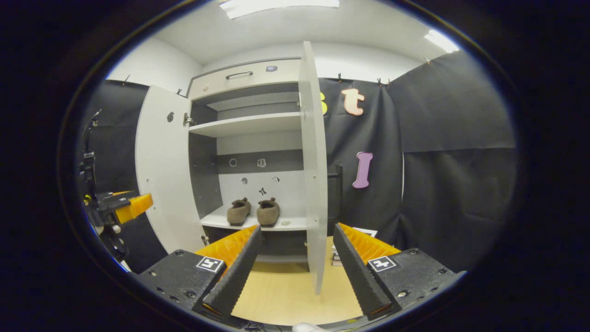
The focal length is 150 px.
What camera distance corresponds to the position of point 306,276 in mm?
507

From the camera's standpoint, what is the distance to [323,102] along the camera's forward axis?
3.391 feet

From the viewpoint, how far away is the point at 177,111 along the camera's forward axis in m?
0.38

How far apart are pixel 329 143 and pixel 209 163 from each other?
31.97 inches

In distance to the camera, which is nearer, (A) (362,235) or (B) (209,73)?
(A) (362,235)

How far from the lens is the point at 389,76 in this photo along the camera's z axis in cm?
99.7

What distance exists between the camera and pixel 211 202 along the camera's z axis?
2.137ft

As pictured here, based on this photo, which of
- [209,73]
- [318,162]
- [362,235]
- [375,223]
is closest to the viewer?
[362,235]

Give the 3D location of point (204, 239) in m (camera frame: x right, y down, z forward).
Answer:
(-0.398, 0.346, 0.487)

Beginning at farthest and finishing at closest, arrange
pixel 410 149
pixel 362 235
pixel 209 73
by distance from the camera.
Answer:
pixel 410 149 > pixel 209 73 > pixel 362 235

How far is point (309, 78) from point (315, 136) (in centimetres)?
13.7

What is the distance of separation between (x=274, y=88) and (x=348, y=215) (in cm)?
108.6

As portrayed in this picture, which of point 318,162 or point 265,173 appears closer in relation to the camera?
point 318,162

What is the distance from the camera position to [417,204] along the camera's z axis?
810 millimetres

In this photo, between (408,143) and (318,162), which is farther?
(408,143)

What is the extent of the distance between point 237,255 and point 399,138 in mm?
1354

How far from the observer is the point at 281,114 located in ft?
1.59

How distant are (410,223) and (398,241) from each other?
0.873ft

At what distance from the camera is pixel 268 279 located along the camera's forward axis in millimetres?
489

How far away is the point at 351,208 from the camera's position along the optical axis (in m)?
1.06

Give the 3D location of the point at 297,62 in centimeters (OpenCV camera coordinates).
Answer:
(1.2, -51.0, 45.9)

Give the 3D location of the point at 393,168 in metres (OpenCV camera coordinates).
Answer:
(0.810, -0.009, 1.014)

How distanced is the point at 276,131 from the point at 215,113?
383 millimetres
